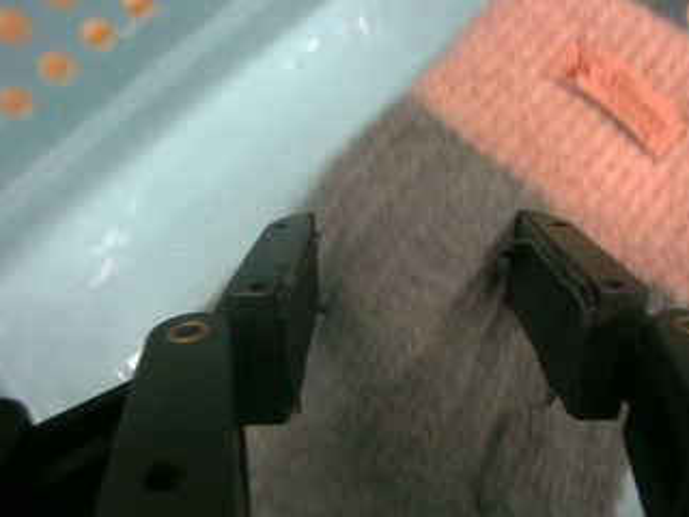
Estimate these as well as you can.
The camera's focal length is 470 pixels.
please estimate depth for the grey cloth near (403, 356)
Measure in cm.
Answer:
Roughly 10.1 centimeters from the viewpoint.
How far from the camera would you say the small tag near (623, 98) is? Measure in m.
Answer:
0.104 meters or so.
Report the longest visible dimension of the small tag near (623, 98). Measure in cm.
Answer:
Approximately 3.2 centimeters.
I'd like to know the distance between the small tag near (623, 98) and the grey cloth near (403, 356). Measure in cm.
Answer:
approx 7.5 centimeters
